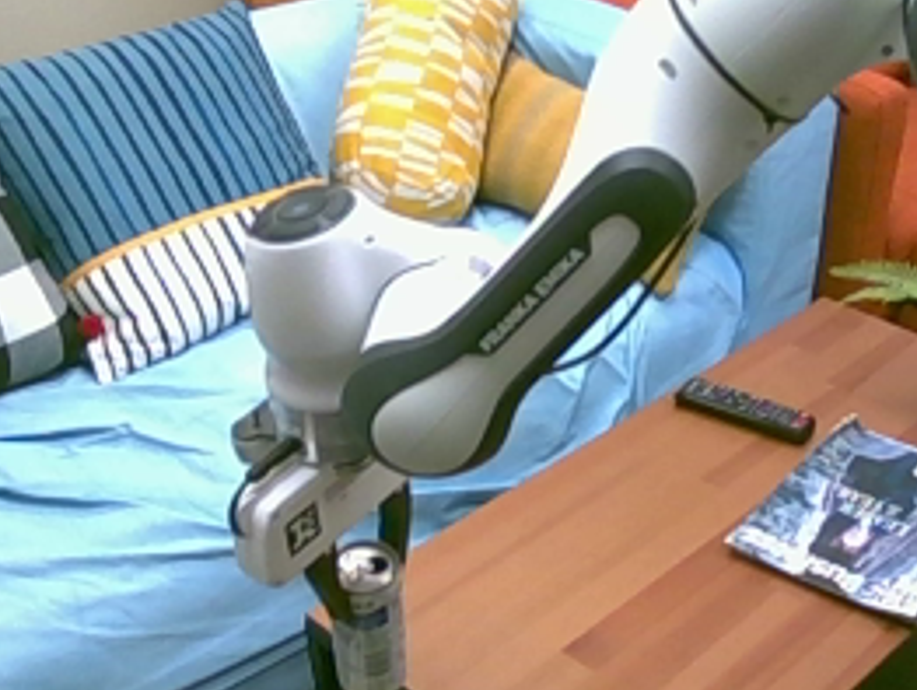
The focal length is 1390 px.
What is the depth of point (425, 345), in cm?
80.2
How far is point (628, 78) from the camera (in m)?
0.756
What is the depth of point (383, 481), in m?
1.023
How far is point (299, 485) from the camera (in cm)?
94.2
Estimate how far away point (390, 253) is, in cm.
86.9
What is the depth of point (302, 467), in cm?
95.2
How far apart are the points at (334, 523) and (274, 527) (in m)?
0.064
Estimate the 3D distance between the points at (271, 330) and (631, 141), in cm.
27.6
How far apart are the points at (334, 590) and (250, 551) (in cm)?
10.2
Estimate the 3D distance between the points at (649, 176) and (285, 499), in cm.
35.0
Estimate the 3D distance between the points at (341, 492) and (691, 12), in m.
0.428
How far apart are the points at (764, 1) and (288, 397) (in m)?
0.404
